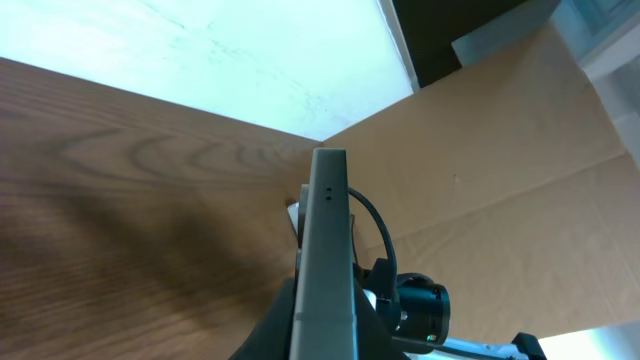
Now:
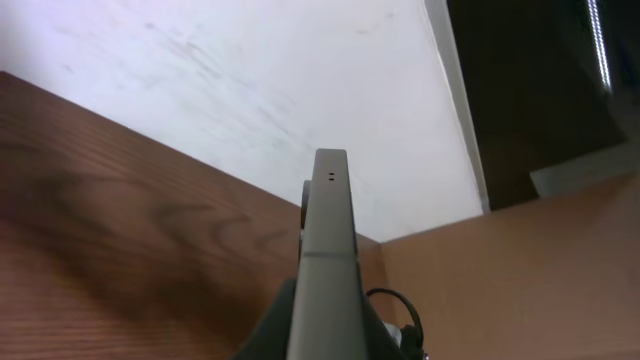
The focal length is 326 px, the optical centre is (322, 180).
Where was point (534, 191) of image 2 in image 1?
[457, 61]
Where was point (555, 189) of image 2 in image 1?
[475, 56]
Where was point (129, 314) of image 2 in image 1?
[58, 255]
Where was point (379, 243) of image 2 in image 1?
[321, 142]
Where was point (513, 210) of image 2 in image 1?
[439, 84]
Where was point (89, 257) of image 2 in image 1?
out of view
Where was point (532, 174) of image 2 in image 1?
[453, 44]
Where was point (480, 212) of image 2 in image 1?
[410, 91]
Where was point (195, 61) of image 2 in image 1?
out of view
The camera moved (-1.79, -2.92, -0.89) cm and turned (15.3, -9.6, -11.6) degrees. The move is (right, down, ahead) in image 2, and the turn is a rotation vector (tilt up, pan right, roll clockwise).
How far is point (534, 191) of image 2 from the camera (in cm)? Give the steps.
Match in image 1: (457, 61)
Lens distortion: small
Without the rotation = (457, 61) rotated by (-15.3, 9.6, 11.6) degrees = (531, 182)
Parallax in y = 182 - 191 = -9 px, too small to triangulate
Depth ~ 97.0 cm
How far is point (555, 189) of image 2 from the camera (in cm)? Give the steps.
Match in image 1: (475, 56)
Lens distortion: small
Without the rotation = (475, 56) rotated by (-15.3, 9.6, 11.6) degrees = (552, 180)
Parallax in y = 180 - 189 = -9 px, too small to triangulate
Depth ~ 94.4 cm
